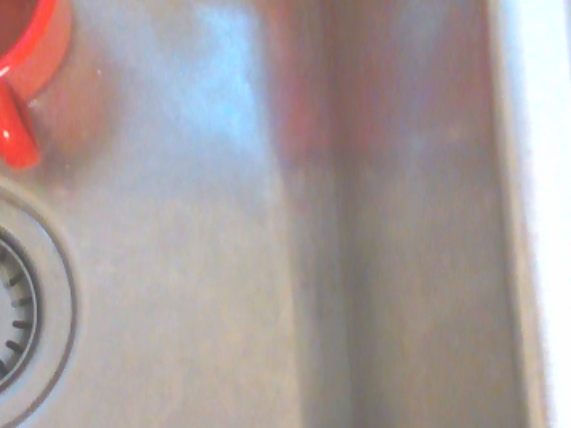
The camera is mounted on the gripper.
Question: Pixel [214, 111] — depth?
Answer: About 29.7 centimetres

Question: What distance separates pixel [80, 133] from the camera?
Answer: About 29.2 centimetres

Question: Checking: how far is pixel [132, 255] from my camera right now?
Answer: About 28.8 centimetres

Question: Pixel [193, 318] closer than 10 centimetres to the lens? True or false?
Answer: False

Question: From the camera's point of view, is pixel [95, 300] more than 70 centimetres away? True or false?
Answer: False

